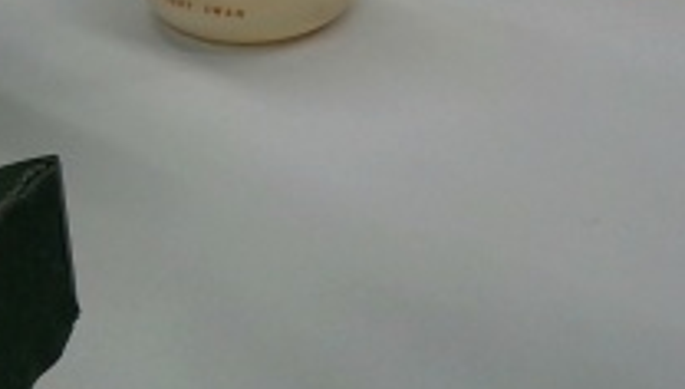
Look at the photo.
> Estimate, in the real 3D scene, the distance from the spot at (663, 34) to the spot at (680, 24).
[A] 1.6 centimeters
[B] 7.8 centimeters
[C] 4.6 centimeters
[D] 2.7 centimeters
[A] 1.6 centimeters
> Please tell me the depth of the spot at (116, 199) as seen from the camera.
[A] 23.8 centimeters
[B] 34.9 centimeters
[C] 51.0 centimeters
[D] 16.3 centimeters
[A] 23.8 centimeters
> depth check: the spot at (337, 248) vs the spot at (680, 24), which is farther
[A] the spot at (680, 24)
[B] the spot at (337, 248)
[A] the spot at (680, 24)
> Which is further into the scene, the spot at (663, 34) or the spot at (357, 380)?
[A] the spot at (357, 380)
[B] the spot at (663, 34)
[B] the spot at (663, 34)
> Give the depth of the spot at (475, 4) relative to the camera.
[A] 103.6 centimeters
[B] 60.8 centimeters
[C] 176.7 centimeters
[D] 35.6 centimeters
[D] 35.6 centimeters
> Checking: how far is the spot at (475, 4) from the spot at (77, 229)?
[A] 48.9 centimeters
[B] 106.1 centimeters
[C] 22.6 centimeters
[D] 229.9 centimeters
[C] 22.6 centimeters
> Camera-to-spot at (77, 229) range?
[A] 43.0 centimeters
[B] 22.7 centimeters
[B] 22.7 centimeters
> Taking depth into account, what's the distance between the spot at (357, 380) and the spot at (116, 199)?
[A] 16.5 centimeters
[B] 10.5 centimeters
[B] 10.5 centimeters
